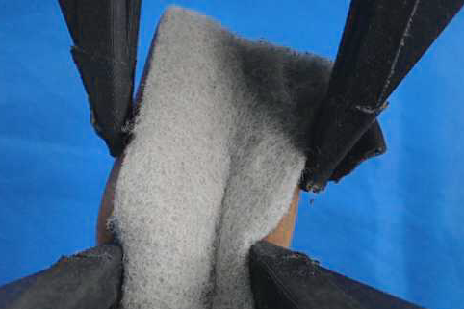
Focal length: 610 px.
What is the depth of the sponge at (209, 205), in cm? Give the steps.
Real span ≈ 4.0 cm
Edges: (116, 185), (279, 220)
Apparent span = sqrt((279 - 116)^2 + (220 - 185)^2) = 167 px
Distance from the camera = focal length * real span / apparent span = 610 * 4.0 / 167 = 14.6 cm
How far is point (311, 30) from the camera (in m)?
0.337
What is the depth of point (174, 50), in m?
0.159
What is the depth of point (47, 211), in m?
0.301
